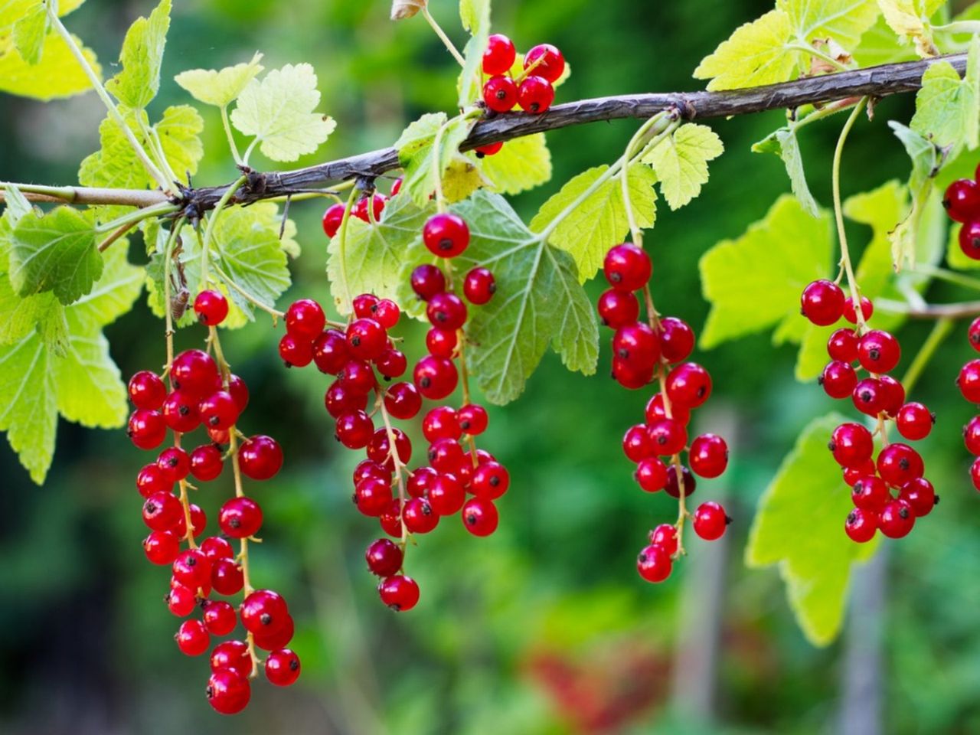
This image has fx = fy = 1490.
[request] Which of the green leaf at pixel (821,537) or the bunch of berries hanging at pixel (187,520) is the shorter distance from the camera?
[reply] the bunch of berries hanging
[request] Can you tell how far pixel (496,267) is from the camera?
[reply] ~26.9 centimeters
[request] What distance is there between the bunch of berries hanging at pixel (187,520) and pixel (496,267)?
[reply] ~7.7 centimeters
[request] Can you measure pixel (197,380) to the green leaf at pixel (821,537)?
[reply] ~18.2 centimeters
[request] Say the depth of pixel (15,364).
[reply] ~32.3 centimeters
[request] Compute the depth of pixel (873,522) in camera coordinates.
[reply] ~27.8 centimeters
